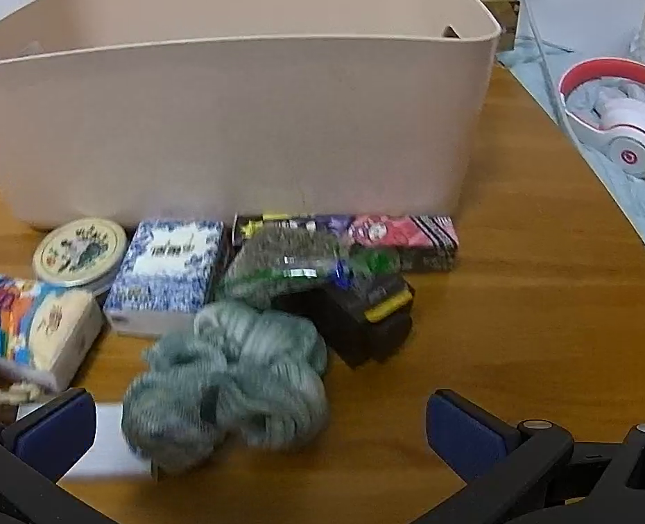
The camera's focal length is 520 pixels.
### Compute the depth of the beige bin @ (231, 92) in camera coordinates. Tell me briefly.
The depth of the beige bin @ (231, 92) is 21.1 cm.

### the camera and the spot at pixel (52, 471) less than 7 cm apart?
no

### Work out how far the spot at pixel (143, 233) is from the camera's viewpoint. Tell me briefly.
The camera sees the spot at pixel (143, 233) at a depth of 25.4 cm.

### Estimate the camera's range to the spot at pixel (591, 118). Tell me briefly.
The range from the camera to the spot at pixel (591, 118) is 56.0 cm.

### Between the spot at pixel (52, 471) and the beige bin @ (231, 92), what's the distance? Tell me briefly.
The spot at pixel (52, 471) and the beige bin @ (231, 92) sit about 16.8 cm from each other.

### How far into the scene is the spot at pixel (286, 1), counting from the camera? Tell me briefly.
Relative to the camera, the spot at pixel (286, 1) sits at a depth of 36.3 cm.

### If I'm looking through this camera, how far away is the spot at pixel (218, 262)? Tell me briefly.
Seen from the camera, the spot at pixel (218, 262) lies at a depth of 24.6 cm.

